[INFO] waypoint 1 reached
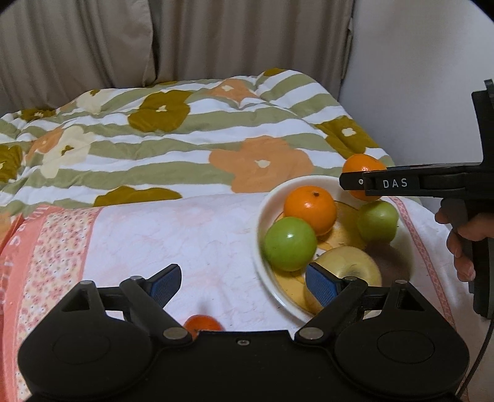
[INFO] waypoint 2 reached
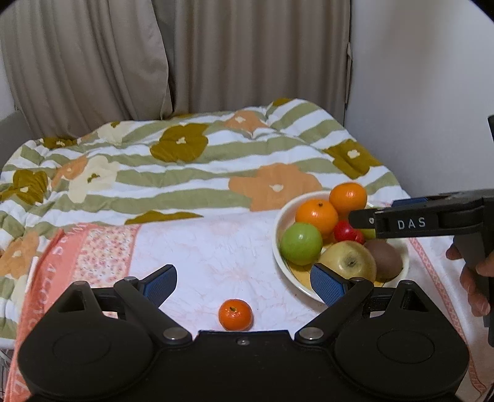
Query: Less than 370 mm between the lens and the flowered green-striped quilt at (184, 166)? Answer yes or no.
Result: no
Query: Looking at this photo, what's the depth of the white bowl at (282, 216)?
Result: about 322 mm
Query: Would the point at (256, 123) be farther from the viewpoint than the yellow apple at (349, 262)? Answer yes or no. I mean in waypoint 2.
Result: yes
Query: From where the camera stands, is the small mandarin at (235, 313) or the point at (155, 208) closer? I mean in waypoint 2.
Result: the small mandarin at (235, 313)
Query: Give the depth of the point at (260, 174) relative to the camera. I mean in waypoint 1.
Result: about 594 mm
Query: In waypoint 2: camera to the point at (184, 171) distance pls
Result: about 786 mm
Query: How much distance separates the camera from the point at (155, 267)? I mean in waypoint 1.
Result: about 237 mm
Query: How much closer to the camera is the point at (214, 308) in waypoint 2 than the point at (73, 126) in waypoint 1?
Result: 448 mm
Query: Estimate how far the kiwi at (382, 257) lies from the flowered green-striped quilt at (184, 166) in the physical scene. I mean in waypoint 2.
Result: about 723 mm
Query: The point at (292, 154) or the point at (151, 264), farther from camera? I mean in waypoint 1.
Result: the point at (292, 154)
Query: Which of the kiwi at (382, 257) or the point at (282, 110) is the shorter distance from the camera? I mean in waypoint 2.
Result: the kiwi at (382, 257)
